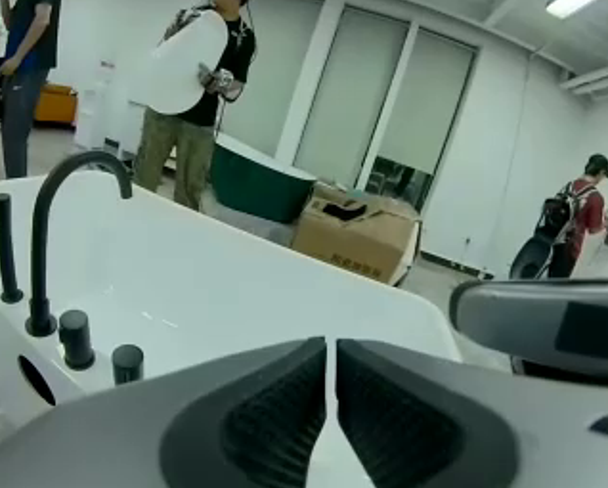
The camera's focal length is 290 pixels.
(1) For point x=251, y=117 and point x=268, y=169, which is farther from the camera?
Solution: Point x=251, y=117.
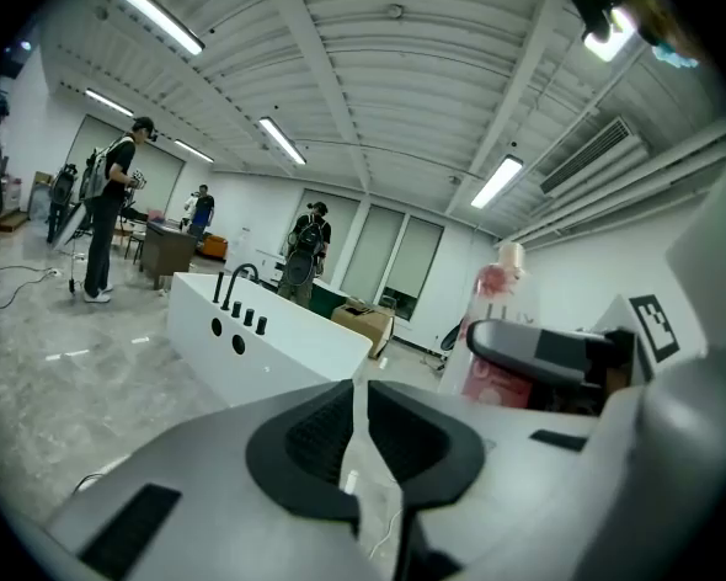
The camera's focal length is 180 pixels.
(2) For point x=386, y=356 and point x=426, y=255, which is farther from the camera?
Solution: Point x=426, y=255.
